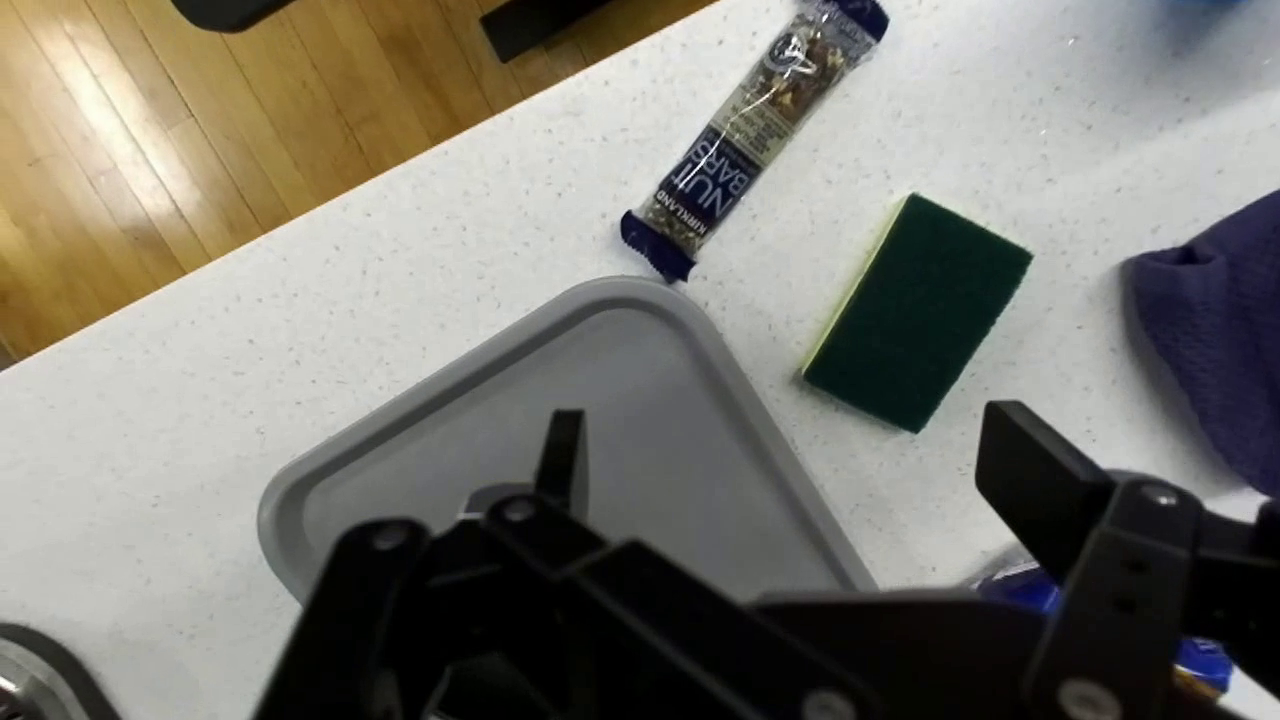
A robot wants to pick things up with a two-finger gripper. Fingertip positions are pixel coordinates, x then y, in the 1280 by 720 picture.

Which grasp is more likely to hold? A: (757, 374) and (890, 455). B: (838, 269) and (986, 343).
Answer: B

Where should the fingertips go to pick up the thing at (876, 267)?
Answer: [[833, 276], [983, 352]]

